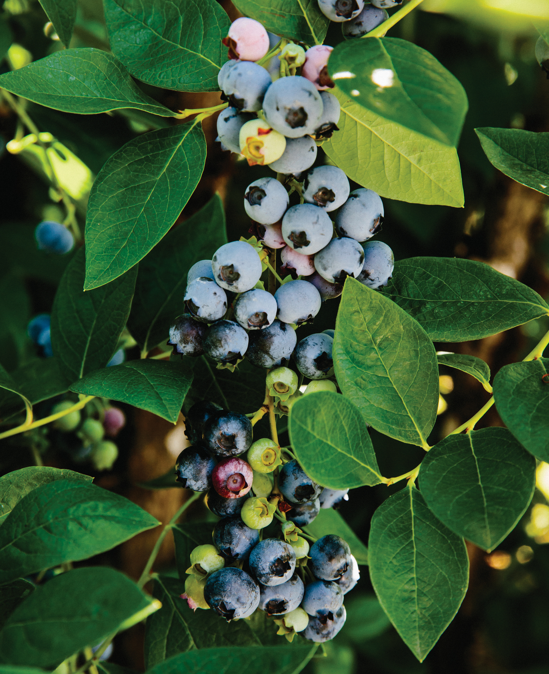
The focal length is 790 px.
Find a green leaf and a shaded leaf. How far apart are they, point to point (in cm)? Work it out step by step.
Green leaf: pixel (417, 569), depth ≈ 20.8 cm
Shaded leaf: pixel (140, 199), depth ≈ 22.5 cm
Offset across the image ≈ 12.6 cm
Depth offset = 22.5 − 20.8 = 1.7 cm
Total distance = √(offset across the image² + depth offset²) = √(12.6² + 1.7²) = 12.7 cm
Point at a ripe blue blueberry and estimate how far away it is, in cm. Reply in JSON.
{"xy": [293, 106], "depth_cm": 19.2}
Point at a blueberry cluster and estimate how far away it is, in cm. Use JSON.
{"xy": [252, 509], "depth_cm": 21.6}
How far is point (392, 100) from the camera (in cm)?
18.0
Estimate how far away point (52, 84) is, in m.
0.222
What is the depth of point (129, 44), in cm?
22.4
